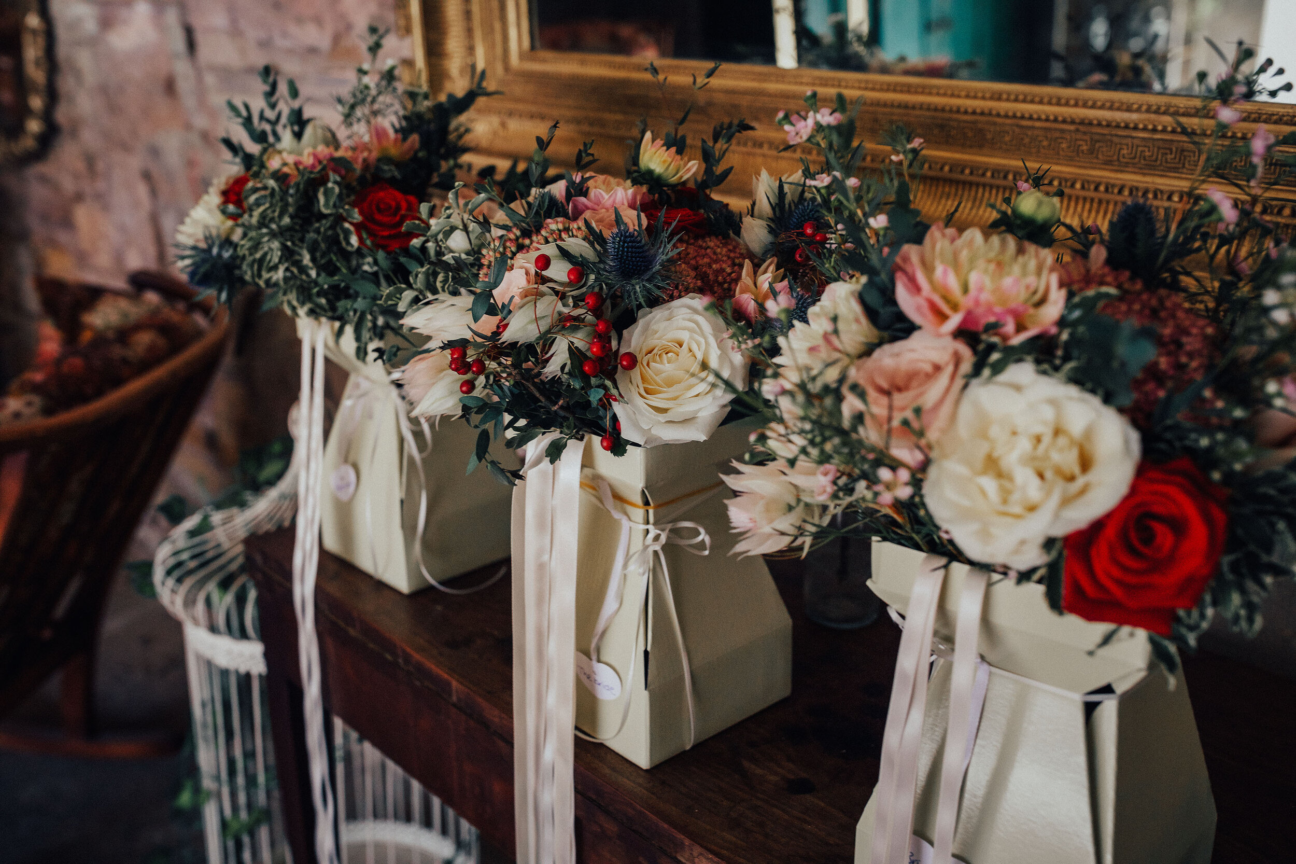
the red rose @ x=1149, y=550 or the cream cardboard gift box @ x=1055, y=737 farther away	the cream cardboard gift box
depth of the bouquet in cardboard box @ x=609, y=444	29.2 inches
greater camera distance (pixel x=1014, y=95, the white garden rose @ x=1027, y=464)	pixel x=1014, y=95
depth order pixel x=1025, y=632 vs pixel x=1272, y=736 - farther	pixel x=1272, y=736
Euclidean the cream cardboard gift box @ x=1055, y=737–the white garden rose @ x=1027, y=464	7.1 inches
